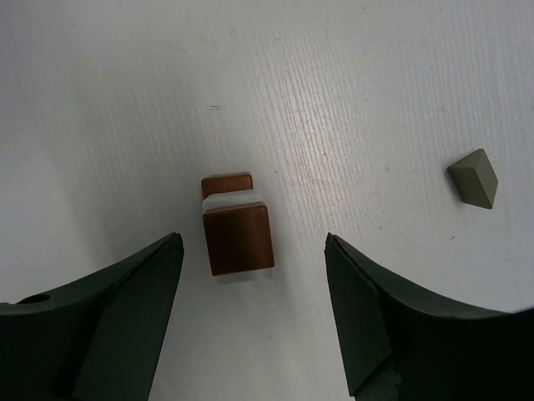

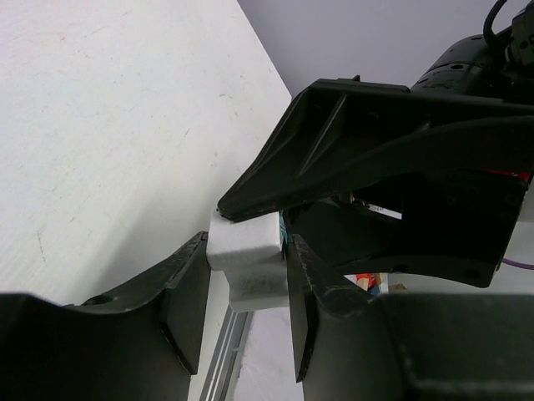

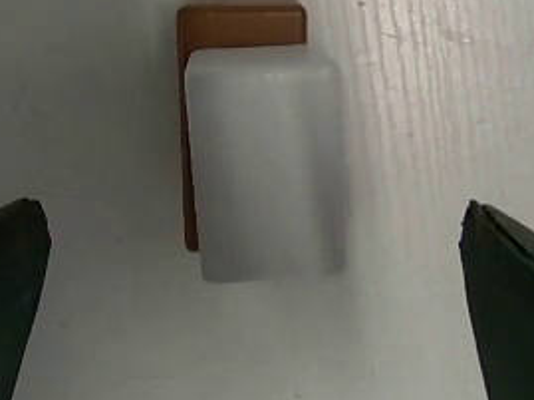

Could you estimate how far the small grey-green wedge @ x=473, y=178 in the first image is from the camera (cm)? 20.3 cm
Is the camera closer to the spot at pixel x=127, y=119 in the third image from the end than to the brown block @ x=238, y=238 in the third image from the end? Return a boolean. false
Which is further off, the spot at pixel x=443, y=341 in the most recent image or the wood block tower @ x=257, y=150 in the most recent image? the spot at pixel x=443, y=341 in the most recent image
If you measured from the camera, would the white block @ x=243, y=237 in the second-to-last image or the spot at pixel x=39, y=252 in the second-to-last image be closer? the white block @ x=243, y=237 in the second-to-last image
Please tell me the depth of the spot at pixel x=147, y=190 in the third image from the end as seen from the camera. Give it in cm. 21.6 cm
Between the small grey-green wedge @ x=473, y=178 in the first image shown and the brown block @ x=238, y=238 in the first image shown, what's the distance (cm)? 15.7 cm
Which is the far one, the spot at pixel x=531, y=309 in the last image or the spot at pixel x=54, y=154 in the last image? the spot at pixel x=54, y=154 in the last image
